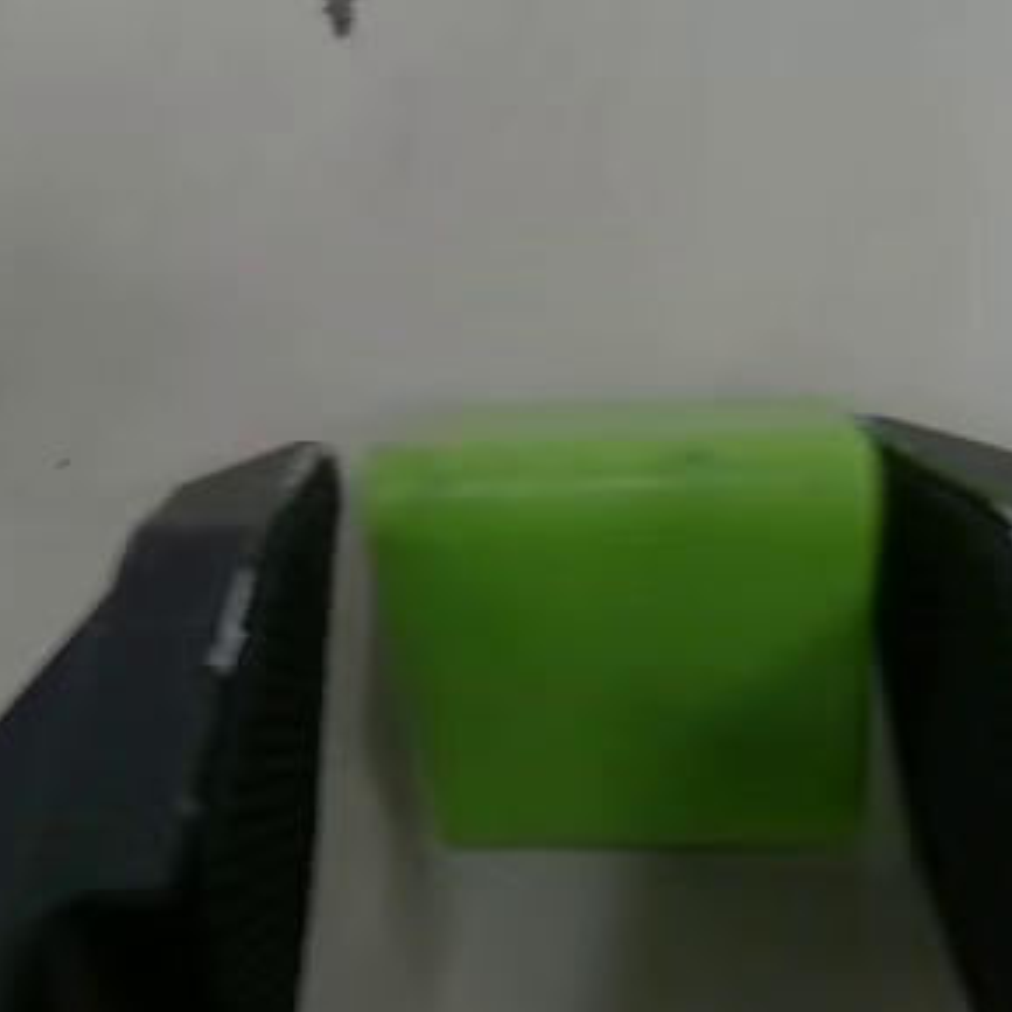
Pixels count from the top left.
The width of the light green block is 3 cm.
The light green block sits 8 cm from the camera.
